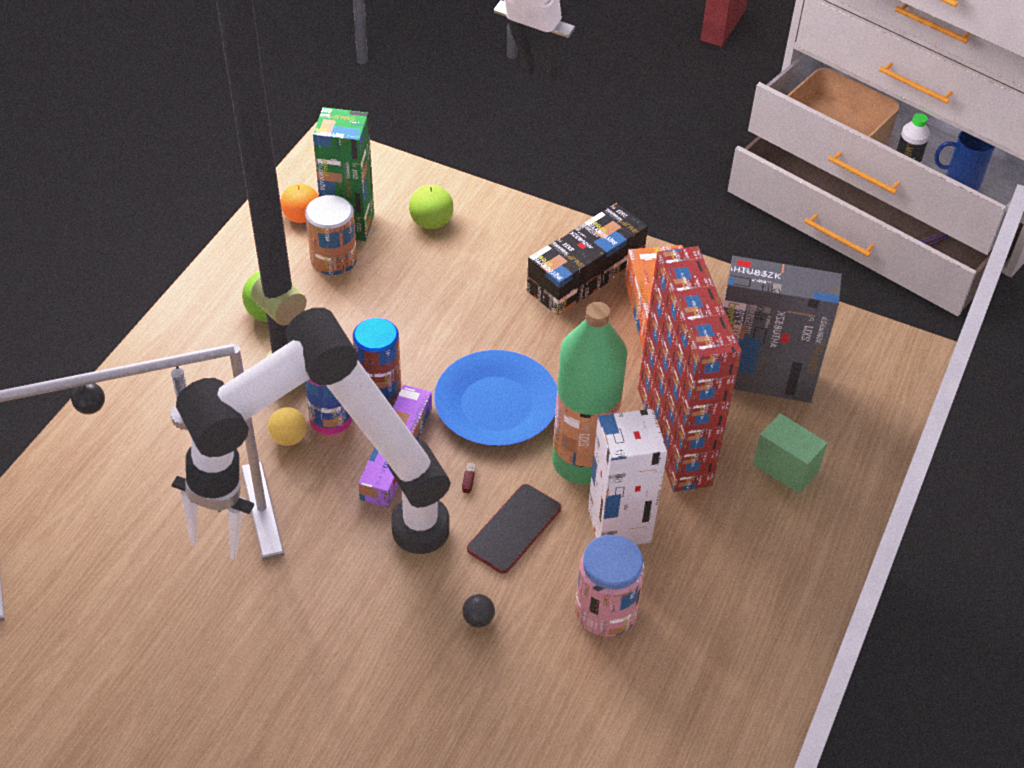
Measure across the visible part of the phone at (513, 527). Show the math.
Actual span ≈ 6.6 cm
Edges: (497, 513), (532, 543)
Apparent span = √((532 - 497)² + (543 - 513)²) = 46 px
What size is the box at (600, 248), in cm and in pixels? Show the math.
Actual span ≈ 20.9 cm
Edges: (531, 294), (642, 222)
Apparent span = √((642 - 531)² + (294 - 222)²) = 132 px
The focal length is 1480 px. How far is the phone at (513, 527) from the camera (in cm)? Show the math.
Depth = focal length · actual span / apparent span = 1480 · 6.6 / 46 = 212.3 cm
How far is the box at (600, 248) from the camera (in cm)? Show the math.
Depth = focal length · actual span / apparent span = 1480 · 20.9 / 132 = 234.3 cm
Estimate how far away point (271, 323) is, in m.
2.094
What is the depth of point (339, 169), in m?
2.285
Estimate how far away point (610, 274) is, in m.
2.337
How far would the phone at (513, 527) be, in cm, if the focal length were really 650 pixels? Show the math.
Depth = focal length · actual span / apparent span = 650 · 6.6 / 46 = 93.3 cm
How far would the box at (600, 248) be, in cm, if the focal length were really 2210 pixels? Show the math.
Depth = focal length · actual span / apparent span = 2210 · 20.9 / 132 = 349.9 cm
